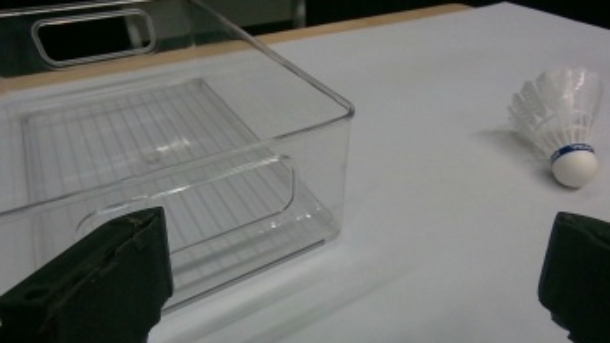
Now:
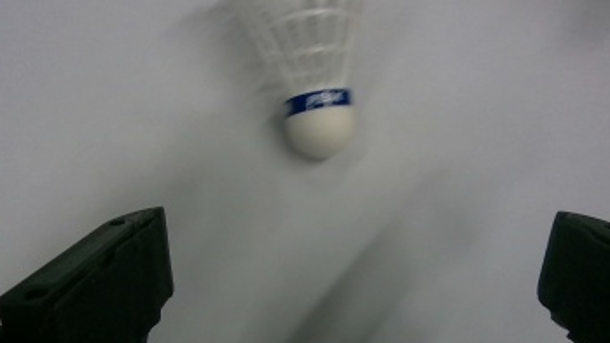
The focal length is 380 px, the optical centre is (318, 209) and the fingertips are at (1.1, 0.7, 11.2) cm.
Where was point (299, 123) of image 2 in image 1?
[564, 159]
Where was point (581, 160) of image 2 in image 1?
out of view
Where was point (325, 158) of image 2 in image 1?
[579, 187]
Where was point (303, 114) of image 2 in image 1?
[567, 154]
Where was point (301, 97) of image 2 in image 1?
[560, 150]
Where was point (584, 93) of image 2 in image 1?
out of view
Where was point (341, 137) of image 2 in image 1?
[590, 172]
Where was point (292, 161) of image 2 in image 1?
[555, 190]
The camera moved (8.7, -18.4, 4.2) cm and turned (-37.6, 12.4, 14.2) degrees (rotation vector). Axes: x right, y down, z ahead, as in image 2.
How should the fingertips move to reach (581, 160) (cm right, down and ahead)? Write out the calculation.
Same point in image 1: out of view, so can't triangulate
Depth ≈ 16.9 cm
Right of the camera = (x - centre x) · depth / focal length = (581 - 318) · 16.9 / 380 = 11.7 cm
Down from the camera = (y - centre y) · depth / focal length = (160 - 209) · 16.9 / 380 = -2.2 cm
From the fingertips = (right, down, depth) - fingertips = (11.7, -2.2, 16.9) - (1.1, 0.7, 11.2) = (10.6, -2.9, 5.7) cm
Between the fingers? no
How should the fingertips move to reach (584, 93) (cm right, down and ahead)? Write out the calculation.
Same point in image 1: out of view, so can't triangulate
Depth ≈ 17.6 cm
Right of the camera ≈ 12.5 cm
Down from the camera ≈ -5.4 cm
From the fingertips = (right, down, depth) - fingertips = (12.5, -5.4, 17.6) - (1.1, 0.7, 11.2) = (11.4, -6.1, 6.4) cm
Between the fingers? no
